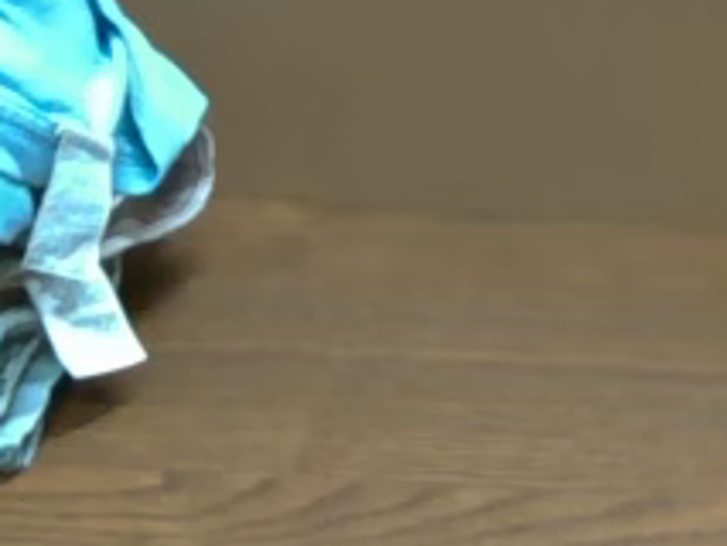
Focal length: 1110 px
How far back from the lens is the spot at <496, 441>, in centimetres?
Around 42.8 cm.
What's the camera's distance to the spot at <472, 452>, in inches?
Around 16.6 in.
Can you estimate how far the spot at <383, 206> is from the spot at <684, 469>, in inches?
Around 10.4 in.
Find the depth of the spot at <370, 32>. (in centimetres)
Around 57.8 cm.
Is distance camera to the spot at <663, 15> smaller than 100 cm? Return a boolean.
True
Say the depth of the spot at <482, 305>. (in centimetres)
Around 52.9 cm.
